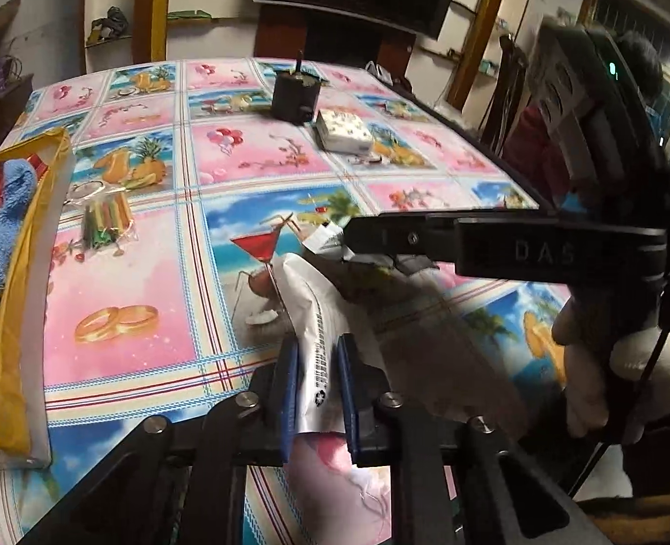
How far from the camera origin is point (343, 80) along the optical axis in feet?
1.803

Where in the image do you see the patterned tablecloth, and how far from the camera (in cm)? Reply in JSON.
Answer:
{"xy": [134, 265], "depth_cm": 16.0}

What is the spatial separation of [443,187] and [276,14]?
5.119ft

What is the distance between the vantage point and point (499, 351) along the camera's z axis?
17.7cm

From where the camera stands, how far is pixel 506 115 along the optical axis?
66.7 centimetres

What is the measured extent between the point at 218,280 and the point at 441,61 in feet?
8.025

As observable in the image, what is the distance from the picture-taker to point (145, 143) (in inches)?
9.99

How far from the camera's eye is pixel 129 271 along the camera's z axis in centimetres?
15.6

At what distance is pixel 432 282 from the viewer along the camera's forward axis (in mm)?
207

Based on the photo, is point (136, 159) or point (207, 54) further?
point (207, 54)

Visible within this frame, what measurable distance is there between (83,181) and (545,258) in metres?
0.329

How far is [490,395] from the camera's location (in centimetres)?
15.3

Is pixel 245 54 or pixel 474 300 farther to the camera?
pixel 245 54

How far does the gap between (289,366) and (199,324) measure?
3.03 inches

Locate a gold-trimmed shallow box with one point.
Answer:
(41,270)

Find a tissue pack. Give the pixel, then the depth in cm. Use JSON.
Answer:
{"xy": [345, 132], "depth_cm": 29.4}

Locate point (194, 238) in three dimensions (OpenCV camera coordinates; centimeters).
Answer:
(-9.3, -2.3, 18.6)

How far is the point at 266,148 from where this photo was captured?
281mm

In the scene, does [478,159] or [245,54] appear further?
[245,54]

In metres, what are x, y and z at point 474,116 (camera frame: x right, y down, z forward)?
(1.256, -1.375, 2.220)
